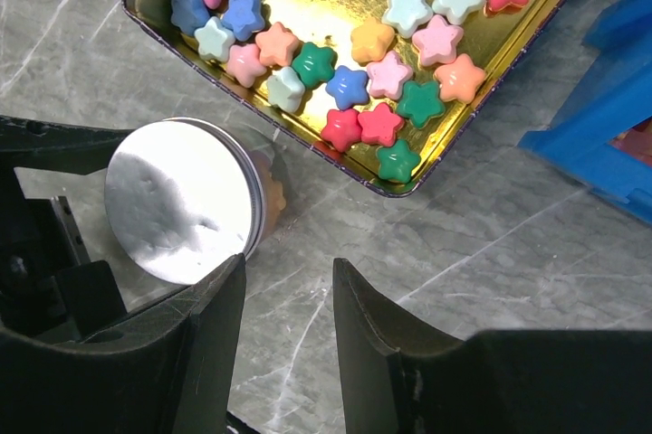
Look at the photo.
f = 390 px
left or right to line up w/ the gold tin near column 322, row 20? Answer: right
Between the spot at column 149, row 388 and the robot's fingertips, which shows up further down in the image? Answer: The spot at column 149, row 388
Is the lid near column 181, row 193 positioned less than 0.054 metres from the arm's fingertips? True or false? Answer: False
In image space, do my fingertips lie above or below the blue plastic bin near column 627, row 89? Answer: Below
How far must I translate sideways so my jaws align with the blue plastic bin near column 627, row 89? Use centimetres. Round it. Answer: 10 to the right
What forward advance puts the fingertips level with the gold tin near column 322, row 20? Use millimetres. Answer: 138
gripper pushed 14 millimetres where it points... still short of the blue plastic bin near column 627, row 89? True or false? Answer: True
